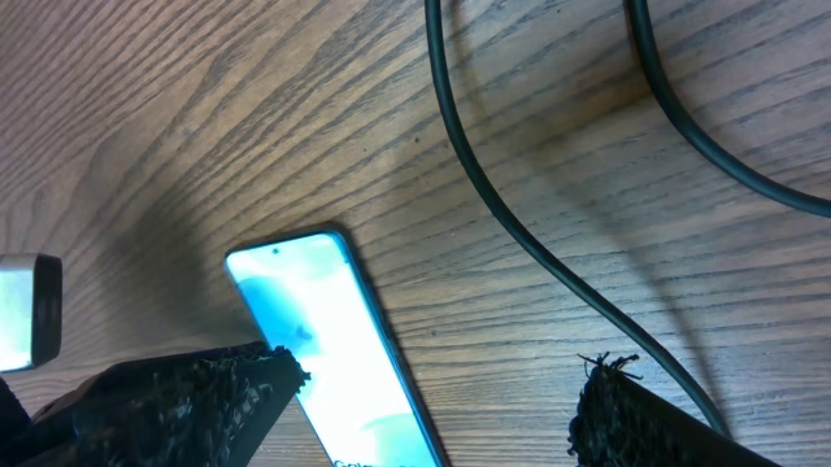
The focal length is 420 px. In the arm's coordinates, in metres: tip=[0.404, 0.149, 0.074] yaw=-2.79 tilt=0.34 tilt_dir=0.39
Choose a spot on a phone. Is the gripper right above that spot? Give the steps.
Phone: pixel (295, 273)
Going straight down, the gripper lands at: (482, 237)
Gap right in the picture ≈ -0.083 m
Gap up in the picture ≈ -0.029 m
Picture right, in the arm's axes = (cos(yaw), sin(yaw)) = (cos(-2.79), sin(-2.79)) = (-0.939, -0.344)
Picture up, in the arm's axes = (-sin(yaw), cos(yaw)) = (0.344, -0.939)
Move = gap right × picture right + gap up × picture up = -0.083 × (-0.939, -0.344) + (-0.029) × (0.344, -0.939) = (0.068, 0.056) m
New position = tip + move = (0.404, 0.149) + (0.068, 0.056) = (0.472, 0.205) m
Distance to move = √(0.068² + 0.056²) = 0.088 m
Lined up (within 0.02 m)? 0.088 ≥ 0.02, so no
